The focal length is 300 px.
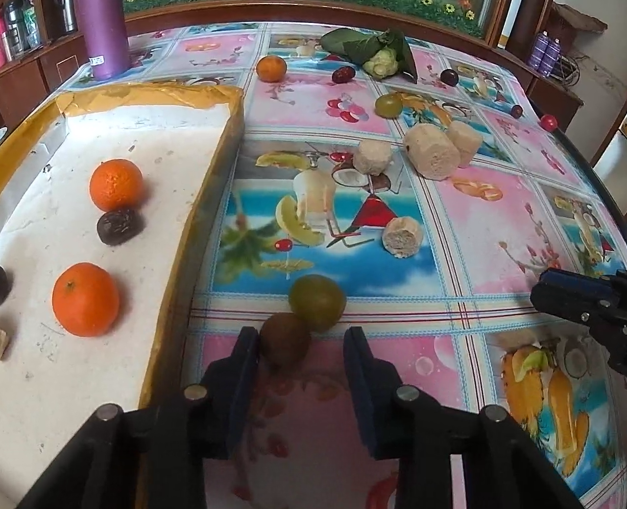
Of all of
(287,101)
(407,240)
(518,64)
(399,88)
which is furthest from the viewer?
(518,64)

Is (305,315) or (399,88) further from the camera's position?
(399,88)

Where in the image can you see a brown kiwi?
(285,341)

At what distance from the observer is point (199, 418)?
0.068 meters

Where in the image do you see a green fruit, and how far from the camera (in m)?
(317, 303), 0.124 m

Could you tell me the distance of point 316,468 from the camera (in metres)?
0.099

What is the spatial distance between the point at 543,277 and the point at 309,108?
22.9 centimetres

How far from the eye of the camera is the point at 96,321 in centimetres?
10.3

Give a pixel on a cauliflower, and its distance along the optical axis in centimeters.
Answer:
(382, 56), 29.5 centimeters

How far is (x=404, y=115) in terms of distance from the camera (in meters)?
0.268

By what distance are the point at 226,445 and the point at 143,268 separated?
0.110m

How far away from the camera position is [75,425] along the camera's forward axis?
0.087 m

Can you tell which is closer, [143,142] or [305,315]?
[305,315]

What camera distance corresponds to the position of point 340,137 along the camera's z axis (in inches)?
8.84

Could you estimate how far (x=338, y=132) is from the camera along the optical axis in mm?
229

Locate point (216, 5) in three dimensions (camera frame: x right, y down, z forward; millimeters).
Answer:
(-345, -931, 790)

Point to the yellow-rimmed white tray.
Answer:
(202, 165)

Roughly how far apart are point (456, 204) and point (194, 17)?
1.209 m

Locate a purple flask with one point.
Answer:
[101,9]

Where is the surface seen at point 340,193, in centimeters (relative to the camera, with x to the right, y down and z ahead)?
(1.7, -3.9, 18.8)

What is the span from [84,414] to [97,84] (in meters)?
0.411

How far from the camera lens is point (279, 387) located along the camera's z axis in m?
0.118
